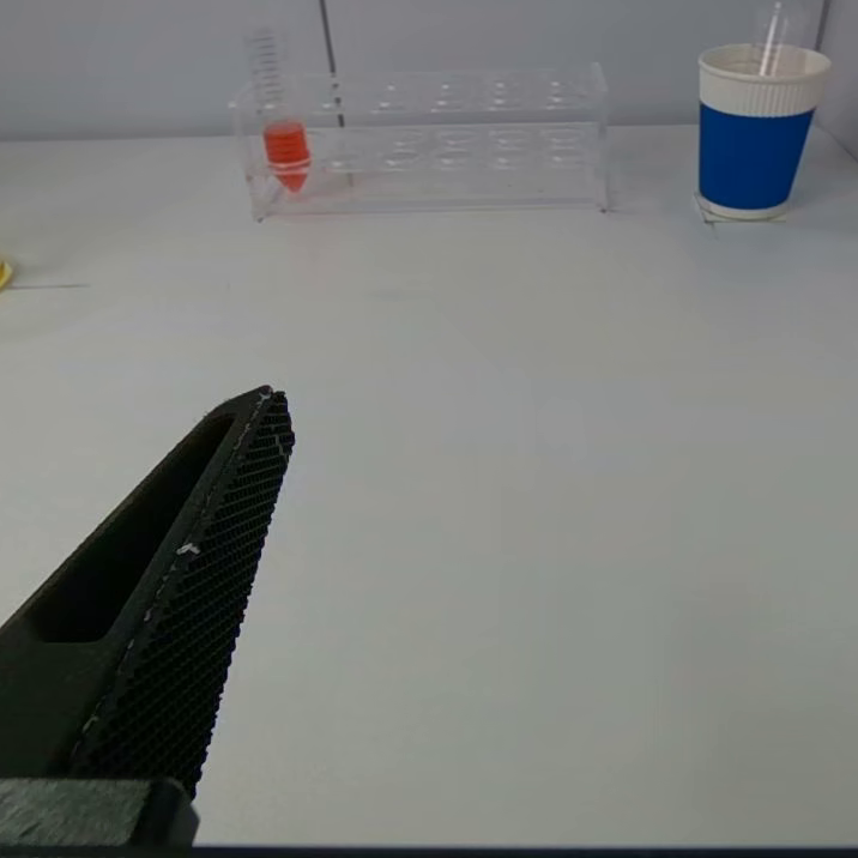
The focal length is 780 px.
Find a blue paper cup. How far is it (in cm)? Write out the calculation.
Position in the image: (754, 107)
Edge pixels: (763, 218), (765, 76)
Span in pixels = √((765 − 763)² + (218 − 76)²) = 142 px
True span ≈ 8.8 cm
Depth = focal length × true span / span in pixels = 780 × 8.8 / 142 = 48.3 cm
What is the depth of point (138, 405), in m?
0.36
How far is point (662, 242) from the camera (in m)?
0.48
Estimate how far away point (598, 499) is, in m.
0.31
